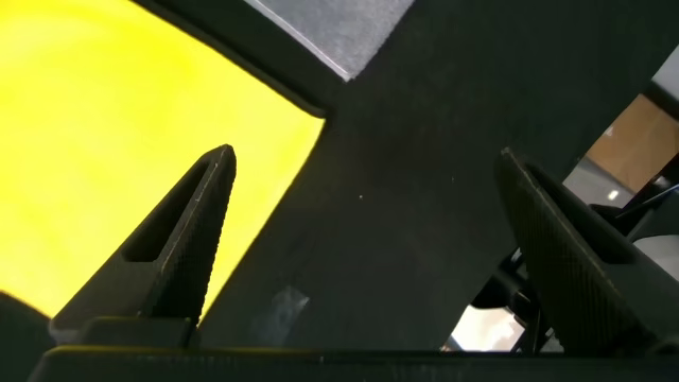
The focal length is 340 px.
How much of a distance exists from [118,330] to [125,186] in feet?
0.881

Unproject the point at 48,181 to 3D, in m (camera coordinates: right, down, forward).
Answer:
(-0.241, -0.007, 0.287)

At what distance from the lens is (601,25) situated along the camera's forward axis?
0.922ft

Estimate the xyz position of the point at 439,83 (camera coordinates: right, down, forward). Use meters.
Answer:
(0.088, -0.088, 0.282)

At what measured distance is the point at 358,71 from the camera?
10.90 inches

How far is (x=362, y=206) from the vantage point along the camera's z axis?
29.2cm

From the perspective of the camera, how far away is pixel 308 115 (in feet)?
0.918

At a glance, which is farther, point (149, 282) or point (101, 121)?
point (101, 121)

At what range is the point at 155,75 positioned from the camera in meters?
0.279

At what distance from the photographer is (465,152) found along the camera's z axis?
29.0 cm

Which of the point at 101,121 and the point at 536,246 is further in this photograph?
the point at 101,121

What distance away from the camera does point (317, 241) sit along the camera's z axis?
0.295m

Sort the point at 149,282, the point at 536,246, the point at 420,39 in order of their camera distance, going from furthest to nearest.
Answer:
the point at 420,39 > the point at 536,246 > the point at 149,282

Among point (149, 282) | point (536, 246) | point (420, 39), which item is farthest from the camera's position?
point (420, 39)

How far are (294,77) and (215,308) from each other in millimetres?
210

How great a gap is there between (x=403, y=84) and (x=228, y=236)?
0.194 meters

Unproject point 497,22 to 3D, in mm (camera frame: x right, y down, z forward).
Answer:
(134, -137, 278)

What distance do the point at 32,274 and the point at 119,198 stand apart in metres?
0.106

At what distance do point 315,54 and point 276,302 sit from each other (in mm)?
212

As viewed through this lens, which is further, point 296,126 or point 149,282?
point 296,126

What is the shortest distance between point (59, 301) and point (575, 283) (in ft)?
1.257

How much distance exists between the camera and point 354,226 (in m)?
0.294

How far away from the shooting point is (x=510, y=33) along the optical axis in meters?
0.280
